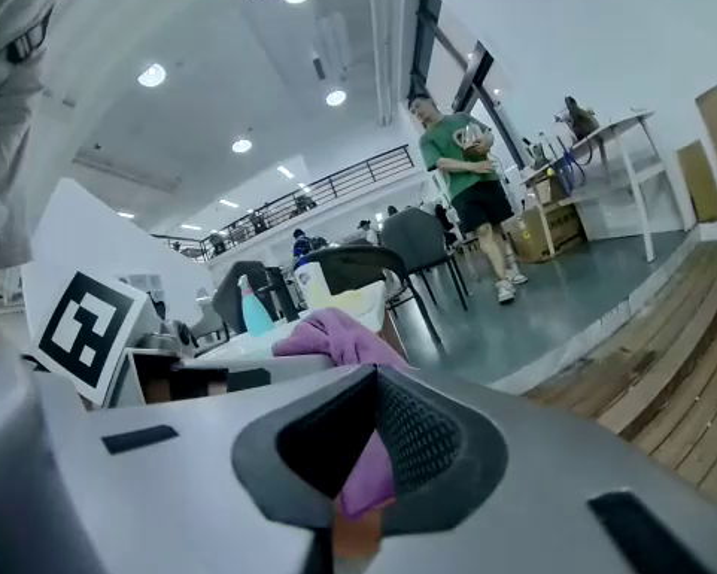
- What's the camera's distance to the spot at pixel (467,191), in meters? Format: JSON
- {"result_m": 1.39}
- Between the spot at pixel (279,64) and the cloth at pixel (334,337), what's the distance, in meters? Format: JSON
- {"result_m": 5.50}
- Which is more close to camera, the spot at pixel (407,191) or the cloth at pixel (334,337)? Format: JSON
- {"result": "cloth at pixel (334,337)"}
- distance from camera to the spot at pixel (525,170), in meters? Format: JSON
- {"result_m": 1.47}
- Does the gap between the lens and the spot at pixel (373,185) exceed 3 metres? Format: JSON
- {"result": true}
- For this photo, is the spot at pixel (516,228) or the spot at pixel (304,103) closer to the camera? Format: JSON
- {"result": "spot at pixel (516,228)"}
